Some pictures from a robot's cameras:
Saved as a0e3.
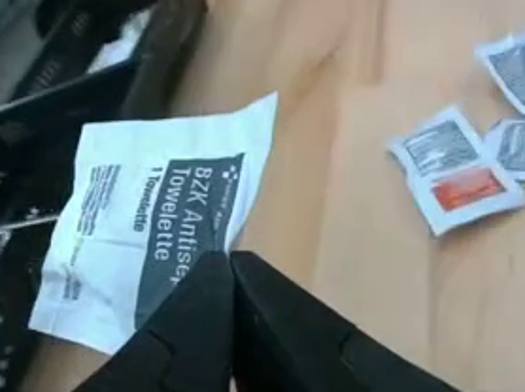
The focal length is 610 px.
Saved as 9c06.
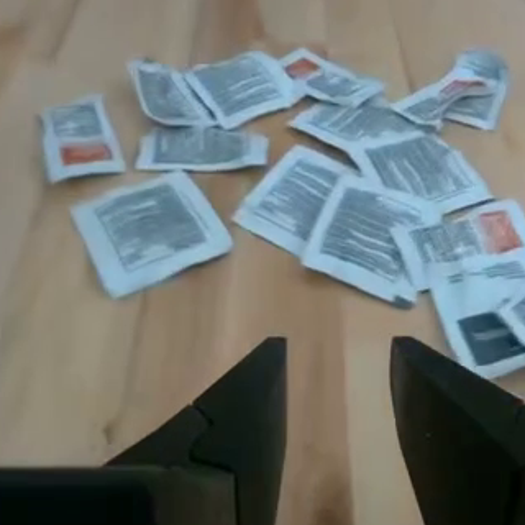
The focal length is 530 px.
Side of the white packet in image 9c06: left.
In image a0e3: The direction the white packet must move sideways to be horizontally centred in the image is left.
